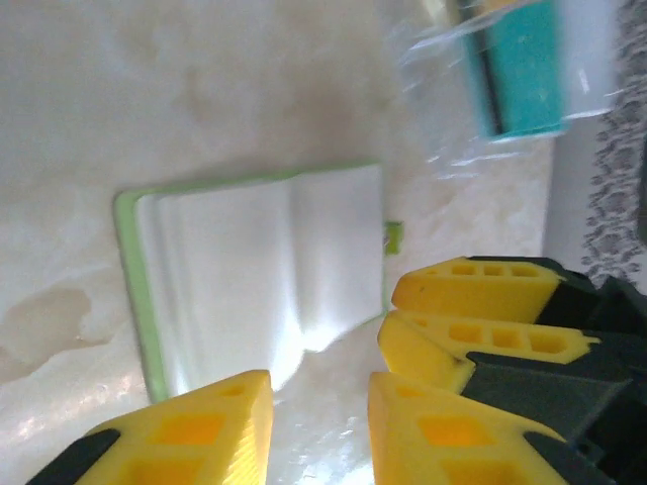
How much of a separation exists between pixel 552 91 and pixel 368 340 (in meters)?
0.209

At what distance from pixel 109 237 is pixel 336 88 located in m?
0.141

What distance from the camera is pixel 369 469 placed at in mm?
307

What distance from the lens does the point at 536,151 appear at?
18.72 inches

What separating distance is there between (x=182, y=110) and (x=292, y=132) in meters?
0.060

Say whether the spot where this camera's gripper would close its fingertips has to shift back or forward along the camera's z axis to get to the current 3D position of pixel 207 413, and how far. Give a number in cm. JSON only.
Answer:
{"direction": "back", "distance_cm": 2.3}

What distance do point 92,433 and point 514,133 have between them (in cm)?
31.3

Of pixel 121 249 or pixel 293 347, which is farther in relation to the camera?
pixel 293 347

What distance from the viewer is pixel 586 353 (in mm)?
111

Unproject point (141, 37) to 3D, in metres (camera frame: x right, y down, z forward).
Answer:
(-0.064, -0.076, 0.144)

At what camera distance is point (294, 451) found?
24.1 centimetres

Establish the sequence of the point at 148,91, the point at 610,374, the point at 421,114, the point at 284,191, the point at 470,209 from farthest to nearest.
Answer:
the point at 470,209 > the point at 421,114 > the point at 284,191 > the point at 148,91 > the point at 610,374

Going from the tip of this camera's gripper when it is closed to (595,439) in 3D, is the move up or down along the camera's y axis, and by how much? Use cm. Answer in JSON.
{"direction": "down", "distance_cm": 2.2}

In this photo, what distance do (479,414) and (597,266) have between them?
2.075 ft

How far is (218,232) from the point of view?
180 mm

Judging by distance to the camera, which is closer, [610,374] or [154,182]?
[610,374]

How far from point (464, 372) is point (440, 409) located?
0.046 metres

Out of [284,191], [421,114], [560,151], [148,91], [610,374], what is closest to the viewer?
[610,374]

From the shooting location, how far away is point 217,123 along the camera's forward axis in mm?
171

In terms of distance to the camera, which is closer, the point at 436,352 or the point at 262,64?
the point at 436,352

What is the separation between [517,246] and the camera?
0.479 meters

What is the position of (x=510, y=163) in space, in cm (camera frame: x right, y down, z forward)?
(20.6, -8.8, 42.1)

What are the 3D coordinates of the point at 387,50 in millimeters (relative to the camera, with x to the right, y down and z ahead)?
(44, -122, 246)

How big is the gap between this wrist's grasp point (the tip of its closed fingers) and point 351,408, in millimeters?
202

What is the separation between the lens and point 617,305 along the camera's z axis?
144mm

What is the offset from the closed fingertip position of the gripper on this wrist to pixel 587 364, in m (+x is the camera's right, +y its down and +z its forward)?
(0.072, -0.002, 0.013)

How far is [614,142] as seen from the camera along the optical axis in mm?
534
